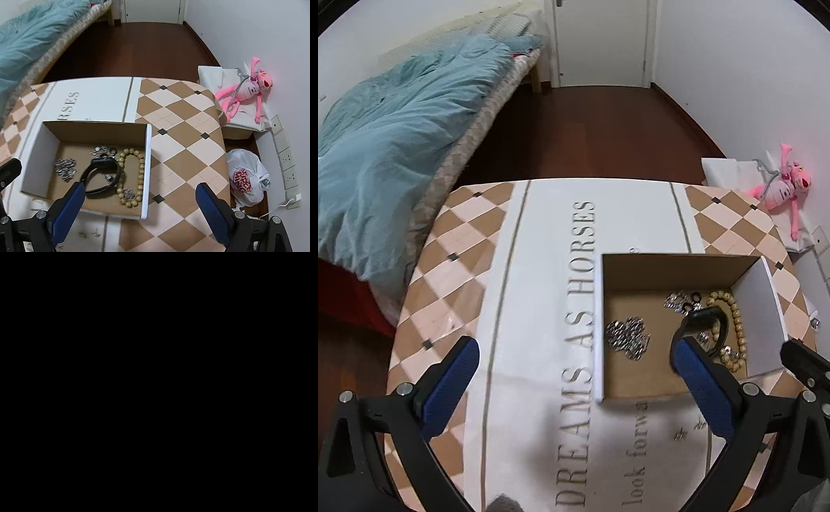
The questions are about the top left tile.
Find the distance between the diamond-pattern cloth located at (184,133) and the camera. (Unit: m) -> 0.27 m.
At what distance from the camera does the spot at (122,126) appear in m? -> 0.20 m.
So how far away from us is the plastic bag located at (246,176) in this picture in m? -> 0.49 m.
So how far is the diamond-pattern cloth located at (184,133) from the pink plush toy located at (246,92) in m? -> 0.59 m.
